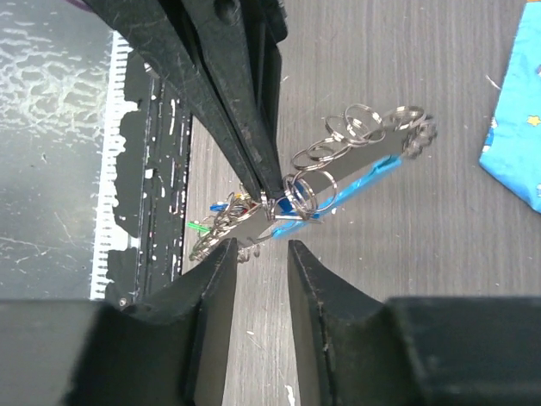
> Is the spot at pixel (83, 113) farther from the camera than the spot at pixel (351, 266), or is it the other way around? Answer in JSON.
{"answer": "spot at pixel (83, 113)"}
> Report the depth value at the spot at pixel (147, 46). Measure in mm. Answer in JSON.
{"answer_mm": 121}
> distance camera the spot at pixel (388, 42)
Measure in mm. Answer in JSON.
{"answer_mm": 428}
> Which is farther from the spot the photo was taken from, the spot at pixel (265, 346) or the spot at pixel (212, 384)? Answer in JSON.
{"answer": "spot at pixel (265, 346)"}
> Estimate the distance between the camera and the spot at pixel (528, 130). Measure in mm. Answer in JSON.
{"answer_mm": 375}
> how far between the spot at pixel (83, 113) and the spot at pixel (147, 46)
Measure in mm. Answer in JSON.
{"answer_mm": 435}
